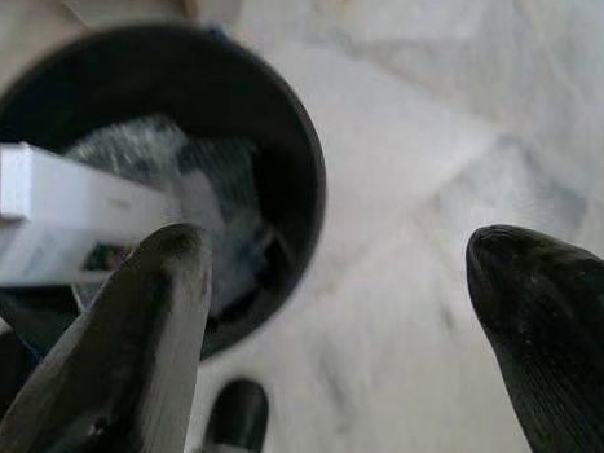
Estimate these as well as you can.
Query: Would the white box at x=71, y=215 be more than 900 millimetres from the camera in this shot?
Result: no
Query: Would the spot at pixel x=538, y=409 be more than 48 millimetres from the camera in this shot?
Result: yes
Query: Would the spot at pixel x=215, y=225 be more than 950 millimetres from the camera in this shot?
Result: no
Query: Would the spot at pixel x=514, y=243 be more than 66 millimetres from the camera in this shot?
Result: yes
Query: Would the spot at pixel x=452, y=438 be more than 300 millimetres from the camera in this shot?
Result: yes
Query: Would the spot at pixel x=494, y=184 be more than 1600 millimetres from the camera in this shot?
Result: no
